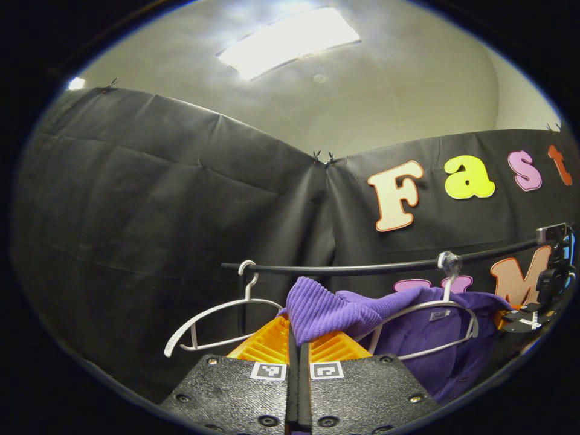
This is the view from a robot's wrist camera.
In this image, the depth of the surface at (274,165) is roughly 0.791 meters.
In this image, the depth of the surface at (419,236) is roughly 0.590 meters.
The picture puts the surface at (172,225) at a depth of 0.457 meters.
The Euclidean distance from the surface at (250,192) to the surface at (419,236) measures 0.645 meters.
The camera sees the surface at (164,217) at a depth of 0.445 meters.
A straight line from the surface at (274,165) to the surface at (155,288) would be 0.676 meters long.
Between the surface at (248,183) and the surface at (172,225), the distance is 0.319 meters.
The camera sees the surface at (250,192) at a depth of 0.668 meters.
